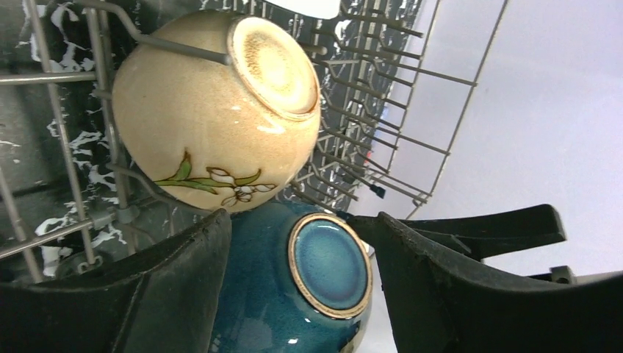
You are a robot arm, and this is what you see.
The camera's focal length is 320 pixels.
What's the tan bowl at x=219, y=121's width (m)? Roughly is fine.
about 0.11 meters

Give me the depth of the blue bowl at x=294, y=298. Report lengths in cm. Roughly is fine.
about 16 centimeters

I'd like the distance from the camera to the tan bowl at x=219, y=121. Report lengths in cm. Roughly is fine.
about 14 centimeters

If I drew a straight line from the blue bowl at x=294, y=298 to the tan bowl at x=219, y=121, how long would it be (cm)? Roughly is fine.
about 9 centimeters

